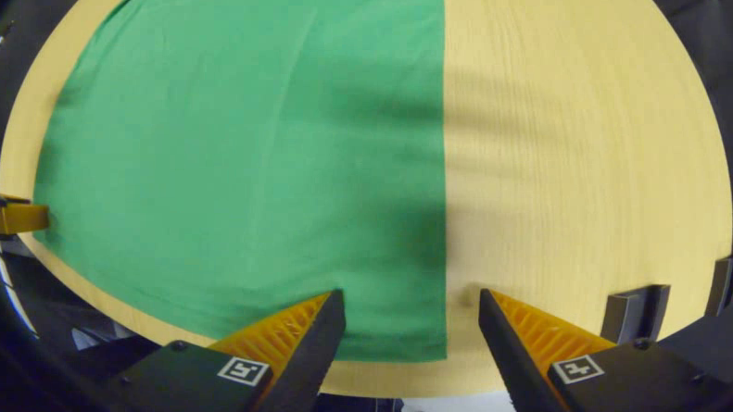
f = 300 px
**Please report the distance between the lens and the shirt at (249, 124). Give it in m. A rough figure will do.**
0.15 meters.

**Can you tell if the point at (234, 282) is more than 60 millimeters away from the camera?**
Yep.

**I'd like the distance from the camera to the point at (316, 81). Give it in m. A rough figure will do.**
0.16 meters.

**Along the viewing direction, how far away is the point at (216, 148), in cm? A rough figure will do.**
15 centimeters.

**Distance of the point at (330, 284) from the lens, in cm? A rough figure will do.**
15 centimeters.

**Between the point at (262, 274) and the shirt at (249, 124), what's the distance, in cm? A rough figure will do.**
9 centimeters.

